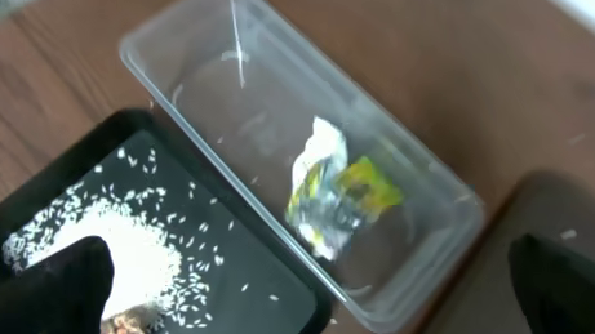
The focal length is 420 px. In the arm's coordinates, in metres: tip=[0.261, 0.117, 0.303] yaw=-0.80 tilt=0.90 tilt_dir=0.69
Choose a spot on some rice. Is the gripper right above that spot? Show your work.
Rice: pixel (136, 254)
Spot straight below the gripper: (272, 291)
Error right in the image: about -0.124 m
Error up in the image: about 0.029 m
Image right, in the arm's axes = (cos(yaw), sin(yaw)) = (cos(-0.80), sin(-0.80)) = (0.697, -0.717)
Image up, in the arm's axes = (-sin(yaw), cos(yaw)) = (0.717, 0.697)
Move = error right * image right + error up * image up = -0.124 * (0.697, -0.717) + 0.029 * (0.717, 0.697) = (-0.066, 0.109) m
Goal = tip + move = (0.261, 0.117) + (-0.066, 0.109) = (0.195, 0.226) m
Distance to move = sqrt((-0.066)^2 + 0.109^2) = 0.127 m
Lined up (within 0.02 m)? 0.127 >= 0.02, so no
